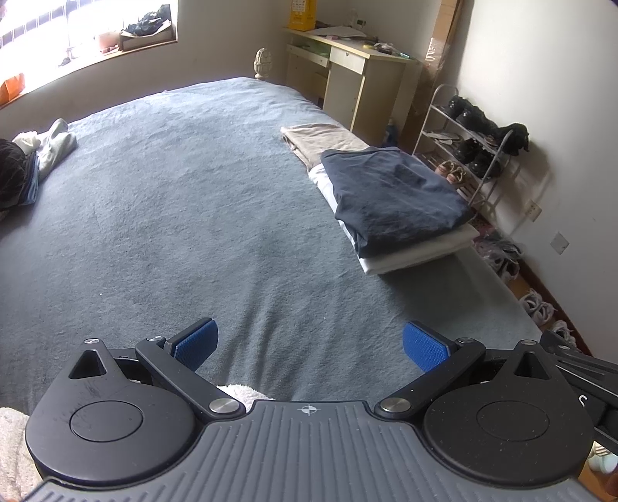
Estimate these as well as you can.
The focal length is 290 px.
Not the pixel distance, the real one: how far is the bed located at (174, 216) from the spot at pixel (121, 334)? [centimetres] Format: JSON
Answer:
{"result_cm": 24.6}
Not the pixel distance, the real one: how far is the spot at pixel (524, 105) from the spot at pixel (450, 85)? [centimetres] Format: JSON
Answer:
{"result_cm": 41.5}
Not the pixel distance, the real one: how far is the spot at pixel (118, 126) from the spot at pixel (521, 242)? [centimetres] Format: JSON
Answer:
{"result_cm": 180.4}
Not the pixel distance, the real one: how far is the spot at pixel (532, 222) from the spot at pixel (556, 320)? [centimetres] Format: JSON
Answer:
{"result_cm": 52.5}
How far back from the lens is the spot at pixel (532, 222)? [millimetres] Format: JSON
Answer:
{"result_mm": 1111}
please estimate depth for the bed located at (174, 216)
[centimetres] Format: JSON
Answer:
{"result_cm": 51.1}
